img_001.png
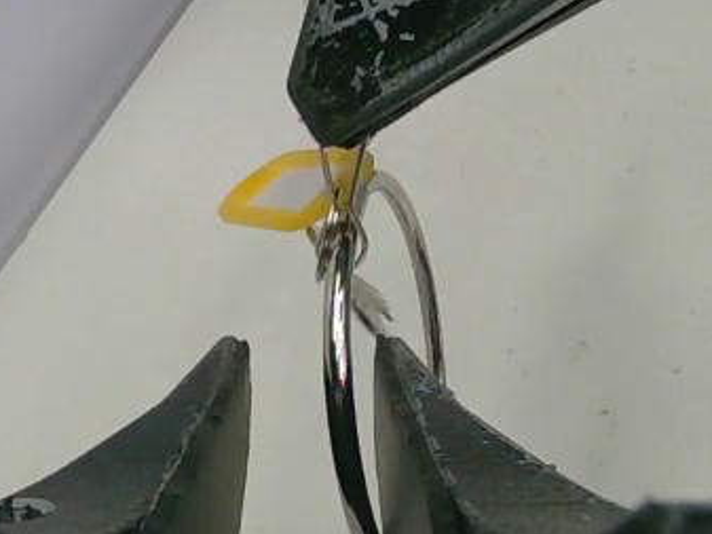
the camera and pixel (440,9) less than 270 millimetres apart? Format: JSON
{"value": true}
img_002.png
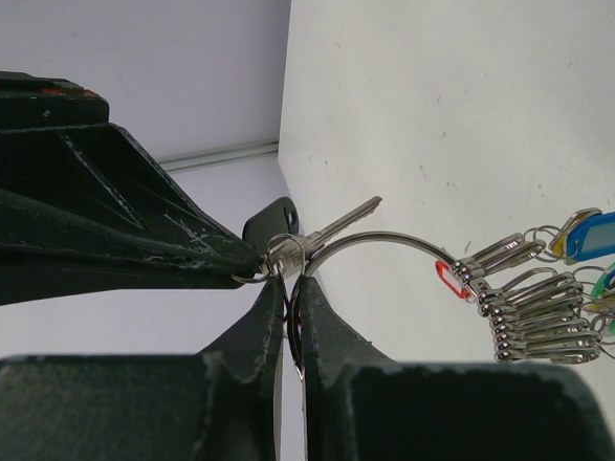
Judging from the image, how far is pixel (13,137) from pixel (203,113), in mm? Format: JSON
{"value_mm": 763}
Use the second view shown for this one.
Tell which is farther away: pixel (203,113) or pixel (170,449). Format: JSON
{"value": "pixel (203,113)"}
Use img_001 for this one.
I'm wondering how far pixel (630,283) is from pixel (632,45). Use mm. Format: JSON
{"value_mm": 199}
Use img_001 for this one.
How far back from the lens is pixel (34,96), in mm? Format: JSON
{"value_mm": 710}
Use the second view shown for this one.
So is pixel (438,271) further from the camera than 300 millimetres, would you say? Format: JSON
{"value": true}
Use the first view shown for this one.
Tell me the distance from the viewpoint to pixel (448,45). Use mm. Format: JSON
{"value_mm": 125}
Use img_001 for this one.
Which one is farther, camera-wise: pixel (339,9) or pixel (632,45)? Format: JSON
{"value": "pixel (632,45)"}
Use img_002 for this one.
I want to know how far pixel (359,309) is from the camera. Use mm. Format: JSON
{"value_mm": 652}
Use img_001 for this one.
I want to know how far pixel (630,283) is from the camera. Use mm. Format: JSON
{"value_mm": 473}
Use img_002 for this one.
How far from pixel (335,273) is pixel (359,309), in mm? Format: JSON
{"value_mm": 98}
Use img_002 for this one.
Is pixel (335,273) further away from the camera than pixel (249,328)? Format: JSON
{"value": true}
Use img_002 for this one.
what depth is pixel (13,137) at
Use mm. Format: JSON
{"value_mm": 125}
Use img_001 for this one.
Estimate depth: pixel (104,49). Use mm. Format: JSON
{"value_mm": 769}
